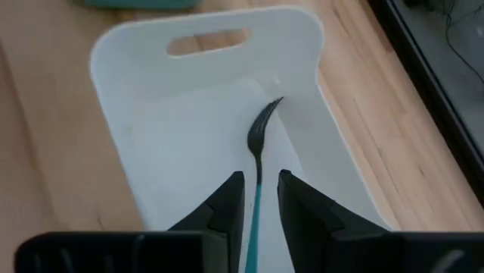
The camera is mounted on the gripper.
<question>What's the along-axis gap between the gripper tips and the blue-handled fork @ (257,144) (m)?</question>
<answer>0.097 m.</answer>
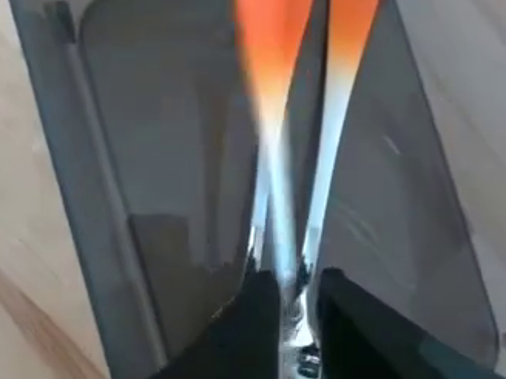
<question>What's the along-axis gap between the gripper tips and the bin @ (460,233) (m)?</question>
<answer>0.082 m.</answer>
